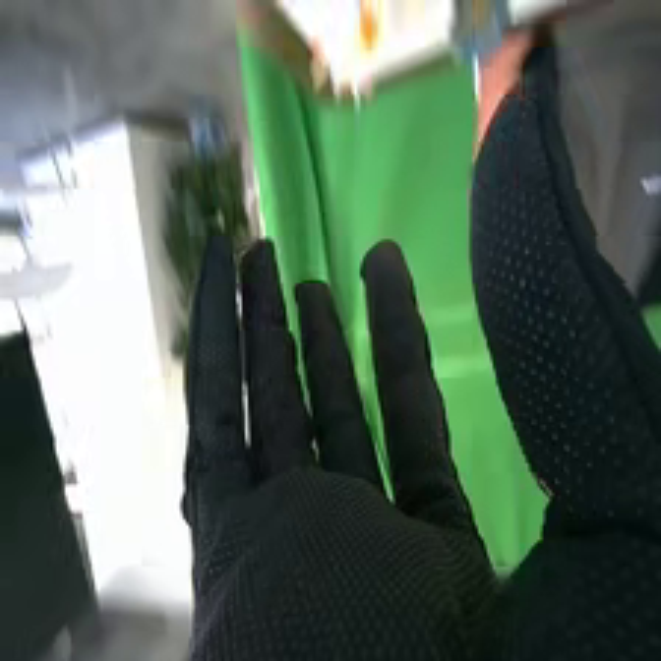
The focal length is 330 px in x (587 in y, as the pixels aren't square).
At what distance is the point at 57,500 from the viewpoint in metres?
0.757

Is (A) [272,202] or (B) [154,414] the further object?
(B) [154,414]

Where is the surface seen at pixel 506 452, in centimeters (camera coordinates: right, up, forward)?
(65.7, -26.8, 126.5)

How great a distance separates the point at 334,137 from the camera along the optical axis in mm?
1330

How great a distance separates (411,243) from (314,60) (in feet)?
3.664

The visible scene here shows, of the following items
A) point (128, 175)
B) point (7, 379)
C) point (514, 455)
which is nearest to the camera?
point (7, 379)

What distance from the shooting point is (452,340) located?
50.81 inches

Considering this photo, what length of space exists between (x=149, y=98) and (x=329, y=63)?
2.644 meters

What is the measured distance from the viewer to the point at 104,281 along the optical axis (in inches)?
101.26

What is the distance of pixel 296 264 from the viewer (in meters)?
1.421

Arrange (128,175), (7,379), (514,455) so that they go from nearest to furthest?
(7,379) < (514,455) < (128,175)

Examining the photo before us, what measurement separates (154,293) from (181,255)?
0.270 m

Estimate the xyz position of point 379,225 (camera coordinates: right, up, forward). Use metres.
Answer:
(0.179, 0.228, 1.319)

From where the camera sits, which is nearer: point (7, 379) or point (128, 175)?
point (7, 379)

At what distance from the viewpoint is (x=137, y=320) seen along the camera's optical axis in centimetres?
256.4

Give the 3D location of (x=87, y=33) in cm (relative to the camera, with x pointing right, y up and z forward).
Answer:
(-124.0, 83.3, 166.0)

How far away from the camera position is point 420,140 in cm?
124.0

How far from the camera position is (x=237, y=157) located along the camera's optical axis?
9.628ft

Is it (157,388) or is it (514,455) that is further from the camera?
(157,388)

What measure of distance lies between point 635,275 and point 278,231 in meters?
1.125

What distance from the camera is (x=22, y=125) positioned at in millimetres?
2136

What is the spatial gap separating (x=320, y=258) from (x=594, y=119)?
949 millimetres

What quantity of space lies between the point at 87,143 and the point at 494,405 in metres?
2.925
